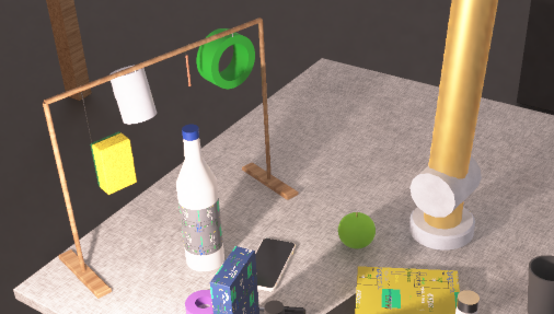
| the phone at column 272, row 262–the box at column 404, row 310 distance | 0.9 ft |
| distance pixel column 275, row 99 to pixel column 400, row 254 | 2.3 ft |
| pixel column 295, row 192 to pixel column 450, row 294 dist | 1.5 ft |
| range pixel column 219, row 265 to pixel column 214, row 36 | 1.4 ft |
